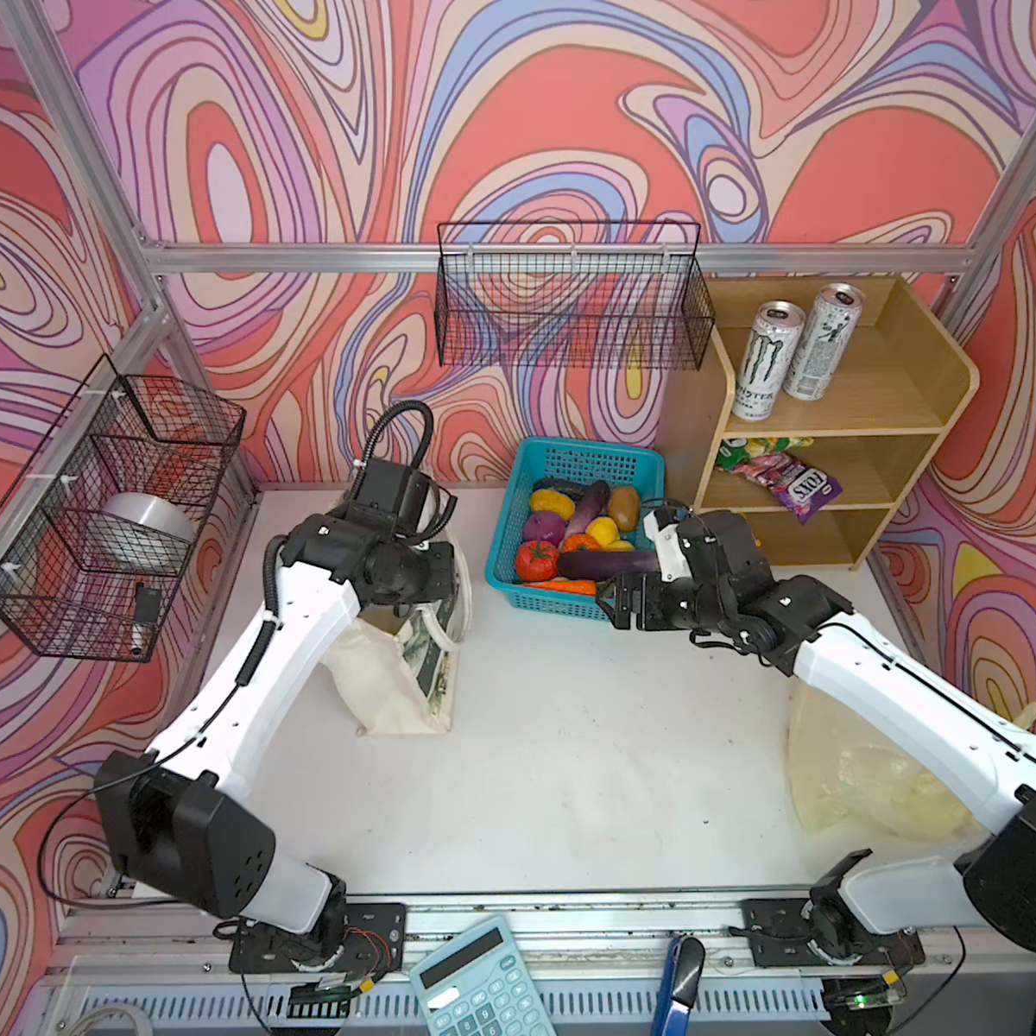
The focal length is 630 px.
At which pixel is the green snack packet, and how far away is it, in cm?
(732, 452), 97.2 cm
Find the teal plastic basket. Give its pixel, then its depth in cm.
(641, 467), 117.2 cm
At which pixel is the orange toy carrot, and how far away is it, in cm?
(561, 584), 100.2 cm
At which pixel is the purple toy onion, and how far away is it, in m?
(543, 526), 1.089 m
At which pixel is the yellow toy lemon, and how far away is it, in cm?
(606, 531), 110.2 cm
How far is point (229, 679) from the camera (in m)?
0.455
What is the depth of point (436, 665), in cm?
88.3
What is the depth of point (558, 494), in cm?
116.9
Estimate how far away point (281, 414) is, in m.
1.148
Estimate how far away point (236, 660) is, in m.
0.466
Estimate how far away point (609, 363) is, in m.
1.098
